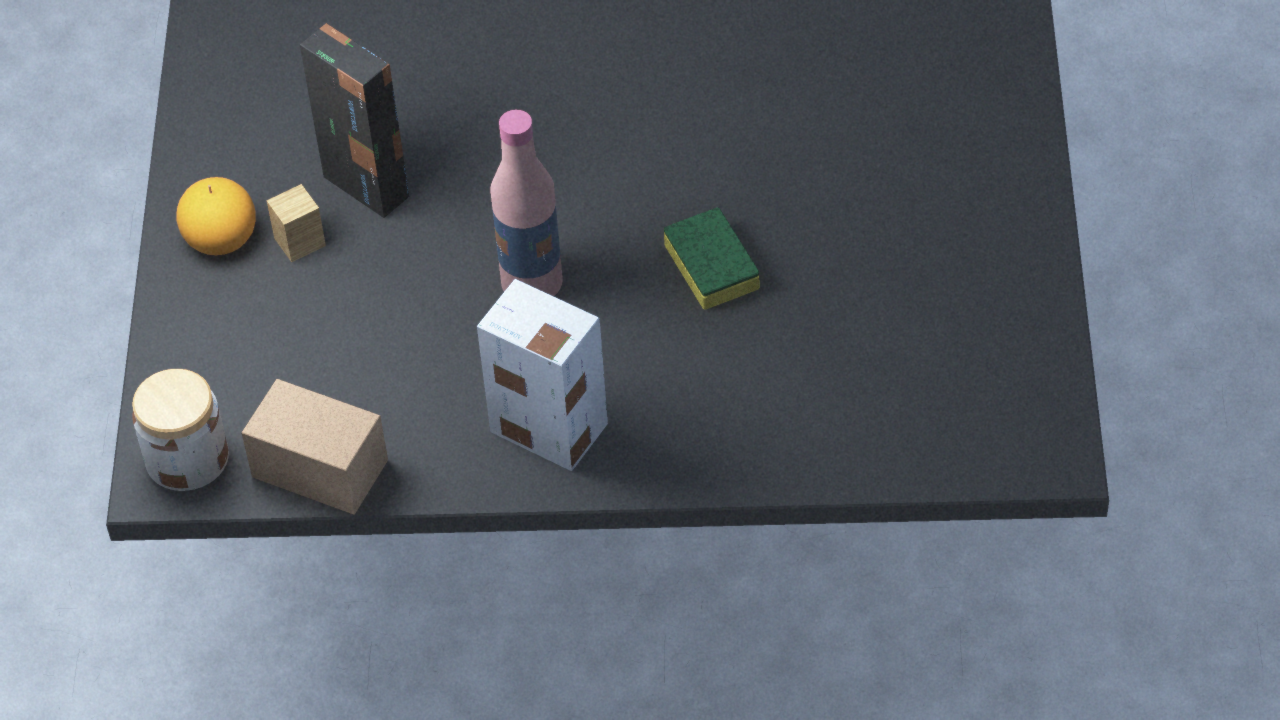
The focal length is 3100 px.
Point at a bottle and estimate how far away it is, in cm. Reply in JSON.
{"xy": [525, 210], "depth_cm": 289.1}
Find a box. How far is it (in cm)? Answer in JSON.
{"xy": [315, 446], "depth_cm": 281.9}
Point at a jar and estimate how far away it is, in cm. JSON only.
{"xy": [179, 430], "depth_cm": 280.7}
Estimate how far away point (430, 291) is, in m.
3.016
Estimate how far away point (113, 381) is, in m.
3.797
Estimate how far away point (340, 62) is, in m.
2.939
